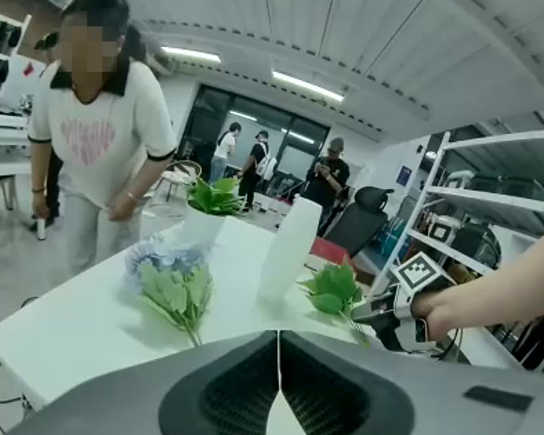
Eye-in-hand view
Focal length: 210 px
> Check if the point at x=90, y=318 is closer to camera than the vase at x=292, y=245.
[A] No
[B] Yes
[B]
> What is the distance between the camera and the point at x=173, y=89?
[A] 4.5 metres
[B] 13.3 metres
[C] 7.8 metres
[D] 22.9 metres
[A]
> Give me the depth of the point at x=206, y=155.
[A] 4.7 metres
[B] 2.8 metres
[A]
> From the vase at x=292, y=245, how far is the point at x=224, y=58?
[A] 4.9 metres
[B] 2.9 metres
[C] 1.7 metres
[A]
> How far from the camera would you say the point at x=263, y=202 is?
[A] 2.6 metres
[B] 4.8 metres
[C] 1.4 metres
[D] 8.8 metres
[B]
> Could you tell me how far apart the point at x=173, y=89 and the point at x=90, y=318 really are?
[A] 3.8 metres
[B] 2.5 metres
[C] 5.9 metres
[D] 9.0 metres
[C]
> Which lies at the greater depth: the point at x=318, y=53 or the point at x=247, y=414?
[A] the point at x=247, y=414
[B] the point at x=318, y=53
[B]
